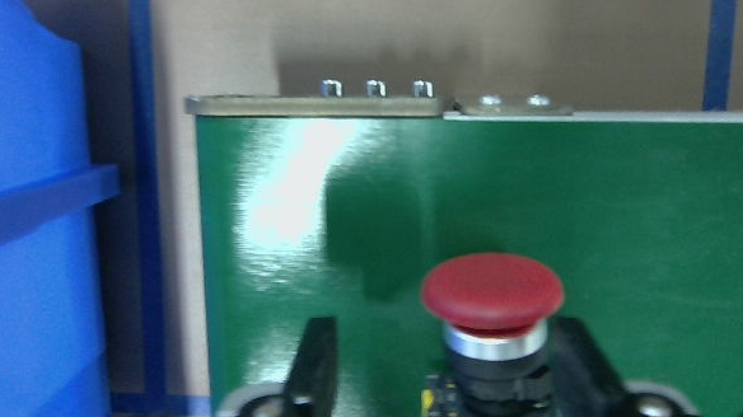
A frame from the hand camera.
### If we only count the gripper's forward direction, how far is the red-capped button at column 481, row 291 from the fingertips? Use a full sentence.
Moving straight along its axis, the tool tip reaches the level of the red-capped button at column 481, row 291 after 9 millimetres.

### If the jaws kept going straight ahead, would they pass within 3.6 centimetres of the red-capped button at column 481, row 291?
yes

